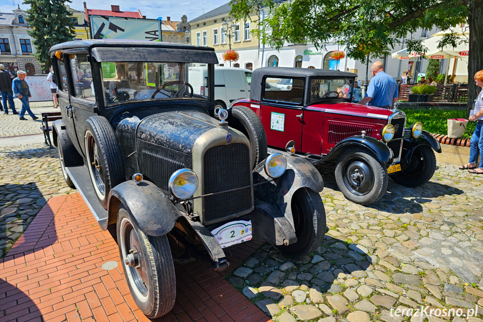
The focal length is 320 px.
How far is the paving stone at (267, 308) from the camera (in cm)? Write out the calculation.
Endpoints: (261, 299), (276, 314)
Actual span ≈ 17.5 cm
Span in the image = sqrt((276 - 261)^2 + (314 - 299)^2) = 21 px
Distance from the camera = focal length * actual span / span in the image = 320 * 17.5 / 21 = 266.7 cm
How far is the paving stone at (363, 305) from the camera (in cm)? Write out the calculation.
Endpoints: (354, 304), (375, 310)
Actual span ≈ 17.8 cm
Span in the image = sqrt((375 - 354)^2 + (310 - 304)^2) = 22 px
Distance from the camera = focal length * actual span / span in the image = 320 * 17.8 / 22 = 258.9 cm
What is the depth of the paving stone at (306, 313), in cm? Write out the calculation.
Endpoints: (291, 311), (320, 311)
Actual span ≈ 24.0 cm
Span in the image = 320 - 291 = 29 px
Distance from the camera = focal length * actual span / span in the image = 320 * 24.0 / 29 = 264.8 cm
